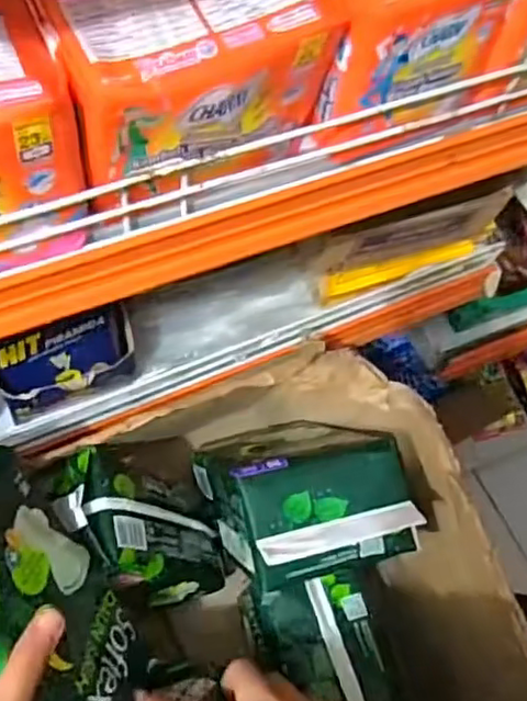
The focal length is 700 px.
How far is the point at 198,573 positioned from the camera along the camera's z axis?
519 mm

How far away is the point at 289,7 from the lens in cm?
32.4

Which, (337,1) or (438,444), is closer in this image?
(337,1)

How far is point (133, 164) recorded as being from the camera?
1.117 feet

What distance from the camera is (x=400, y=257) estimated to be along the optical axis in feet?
1.865

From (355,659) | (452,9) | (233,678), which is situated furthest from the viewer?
(355,659)

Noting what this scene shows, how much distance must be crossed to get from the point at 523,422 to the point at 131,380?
2.400 ft

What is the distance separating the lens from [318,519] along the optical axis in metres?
0.461

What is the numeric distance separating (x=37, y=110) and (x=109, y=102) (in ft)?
0.101

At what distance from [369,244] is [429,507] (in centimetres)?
19.9

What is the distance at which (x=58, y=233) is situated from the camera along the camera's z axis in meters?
0.347

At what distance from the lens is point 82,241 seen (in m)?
0.364

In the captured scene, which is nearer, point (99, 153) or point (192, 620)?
point (99, 153)

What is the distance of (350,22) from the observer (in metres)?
0.343

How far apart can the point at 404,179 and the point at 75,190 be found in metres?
0.226

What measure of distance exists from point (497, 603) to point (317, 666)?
0.412 feet

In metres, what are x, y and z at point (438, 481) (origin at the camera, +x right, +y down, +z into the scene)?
(0.119, 0.092, 0.499)

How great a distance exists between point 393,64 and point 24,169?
0.186 meters

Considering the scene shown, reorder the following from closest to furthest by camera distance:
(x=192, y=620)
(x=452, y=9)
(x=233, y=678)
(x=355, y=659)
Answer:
(x=452, y=9)
(x=233, y=678)
(x=355, y=659)
(x=192, y=620)

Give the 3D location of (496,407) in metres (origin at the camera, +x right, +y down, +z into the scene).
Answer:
(0.332, 0.086, 1.053)

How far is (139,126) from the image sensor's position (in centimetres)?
32.0

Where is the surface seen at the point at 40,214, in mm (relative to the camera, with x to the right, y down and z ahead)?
(-108, -65, 332)
